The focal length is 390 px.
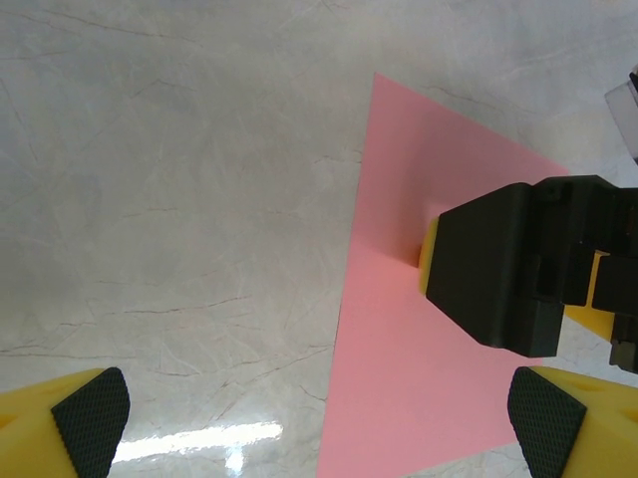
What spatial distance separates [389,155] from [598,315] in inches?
5.92

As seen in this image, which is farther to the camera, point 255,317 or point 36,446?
point 255,317

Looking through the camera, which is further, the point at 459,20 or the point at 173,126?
the point at 459,20

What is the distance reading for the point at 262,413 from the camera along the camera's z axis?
0.16 m

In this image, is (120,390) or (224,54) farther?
(224,54)

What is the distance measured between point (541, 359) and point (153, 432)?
0.27 m

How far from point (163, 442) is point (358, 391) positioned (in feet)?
0.29

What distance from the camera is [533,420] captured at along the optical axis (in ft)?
0.27

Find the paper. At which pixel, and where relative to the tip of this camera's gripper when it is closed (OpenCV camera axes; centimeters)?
[419,368], offset (5.6, 3.3, 11.5)

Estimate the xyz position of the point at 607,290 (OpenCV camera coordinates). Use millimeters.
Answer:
(99, 17, 131)

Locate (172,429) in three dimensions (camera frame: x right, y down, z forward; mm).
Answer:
(-50, 67, 137)

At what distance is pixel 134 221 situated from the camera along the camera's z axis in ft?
0.41

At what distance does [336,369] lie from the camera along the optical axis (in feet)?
0.58

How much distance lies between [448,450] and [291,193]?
181mm

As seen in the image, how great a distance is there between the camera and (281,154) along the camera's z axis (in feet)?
0.51

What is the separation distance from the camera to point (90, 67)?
116mm

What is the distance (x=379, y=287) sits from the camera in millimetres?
188

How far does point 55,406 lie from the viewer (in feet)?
0.23
